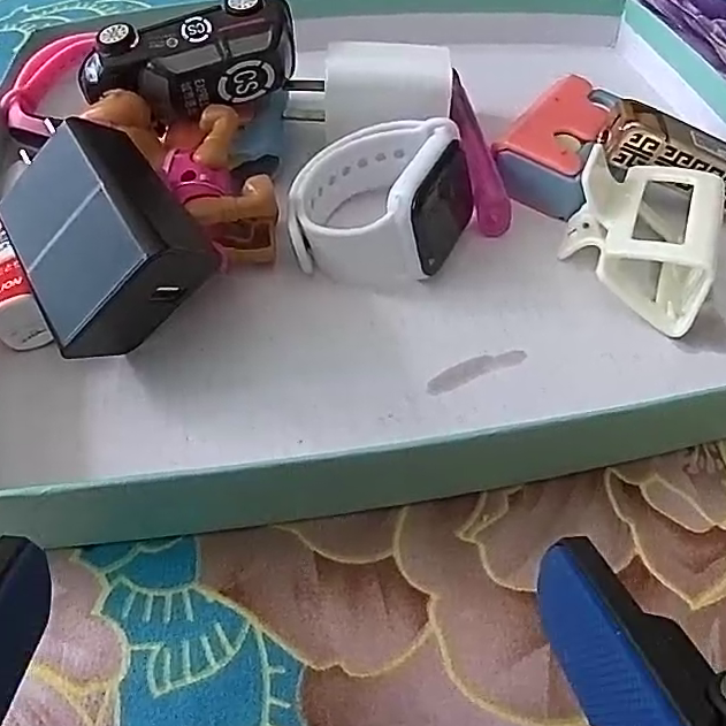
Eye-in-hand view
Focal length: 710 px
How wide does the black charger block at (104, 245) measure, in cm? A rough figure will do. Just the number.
4

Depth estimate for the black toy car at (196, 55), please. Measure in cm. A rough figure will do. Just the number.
21

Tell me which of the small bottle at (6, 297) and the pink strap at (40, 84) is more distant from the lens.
pink strap

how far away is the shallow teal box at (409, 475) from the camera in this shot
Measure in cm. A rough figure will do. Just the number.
15

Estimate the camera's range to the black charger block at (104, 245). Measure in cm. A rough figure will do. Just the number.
16

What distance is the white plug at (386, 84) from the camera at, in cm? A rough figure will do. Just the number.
22

